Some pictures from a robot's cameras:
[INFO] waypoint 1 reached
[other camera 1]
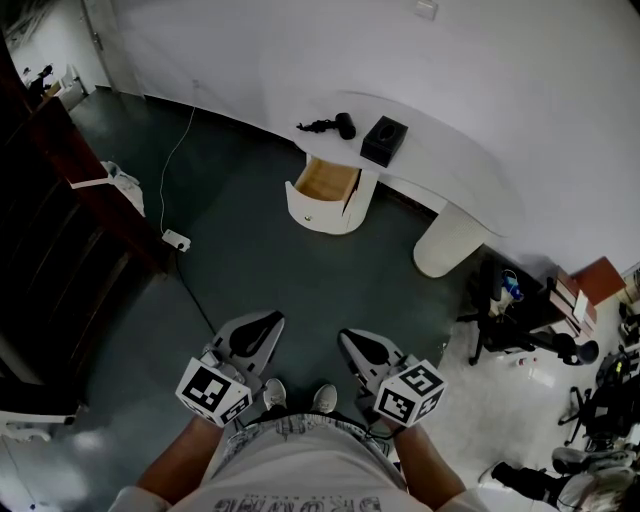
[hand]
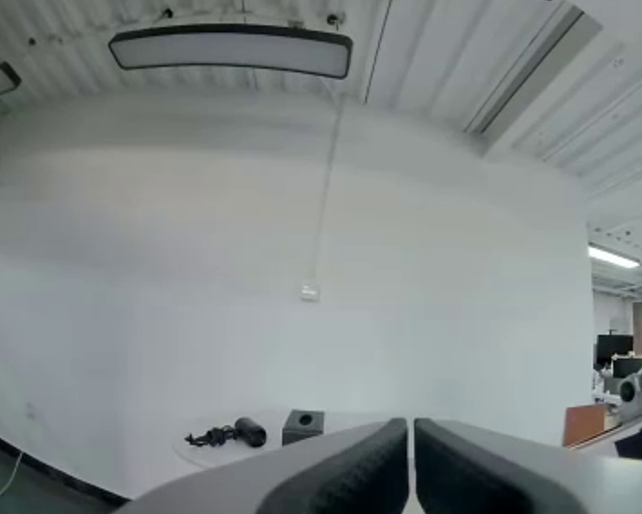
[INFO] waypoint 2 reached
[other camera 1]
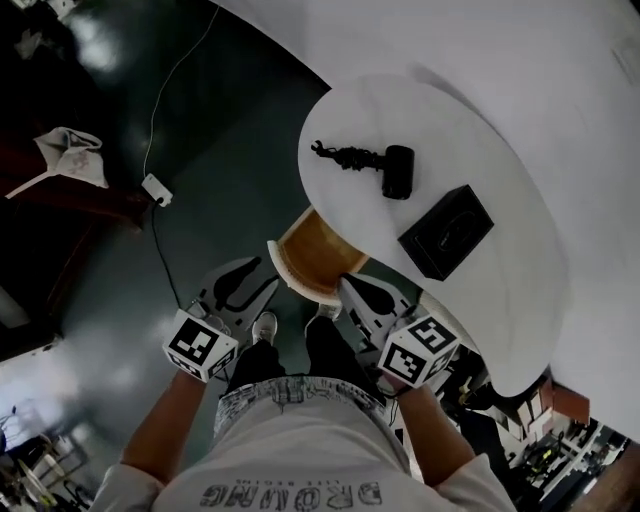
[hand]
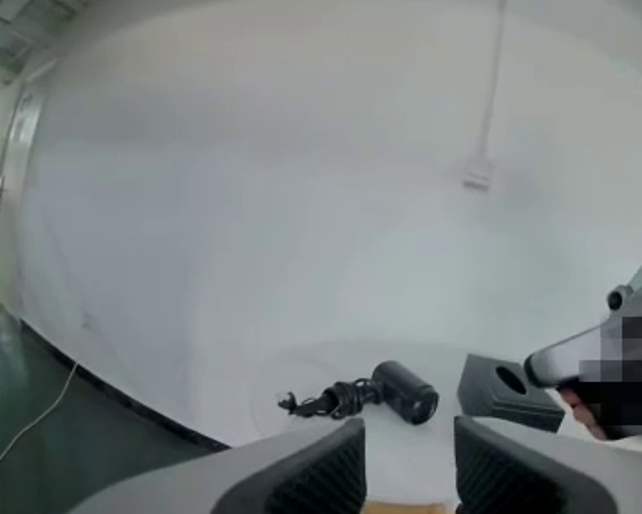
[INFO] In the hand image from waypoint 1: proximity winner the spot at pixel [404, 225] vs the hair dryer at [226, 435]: The hair dryer at [226, 435].
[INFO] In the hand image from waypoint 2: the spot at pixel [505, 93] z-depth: 0.7 m.
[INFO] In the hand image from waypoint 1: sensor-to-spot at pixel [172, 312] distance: 1.3 m.
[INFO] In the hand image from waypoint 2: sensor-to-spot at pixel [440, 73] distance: 0.8 m.
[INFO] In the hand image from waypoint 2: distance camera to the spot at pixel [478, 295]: 0.7 m.
